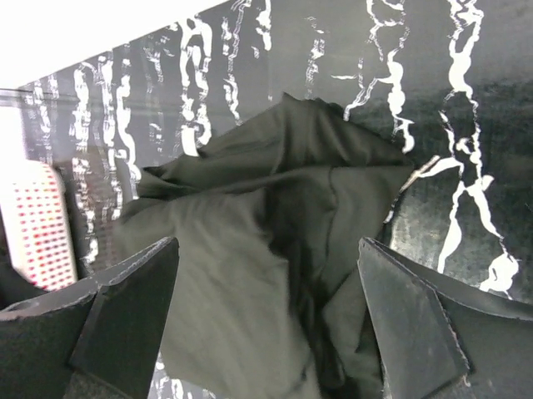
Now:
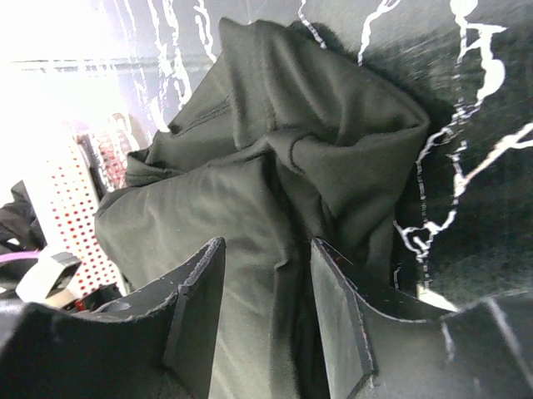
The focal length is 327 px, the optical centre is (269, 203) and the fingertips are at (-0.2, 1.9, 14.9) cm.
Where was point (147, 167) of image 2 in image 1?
[162, 182]
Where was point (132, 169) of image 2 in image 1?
[145, 182]
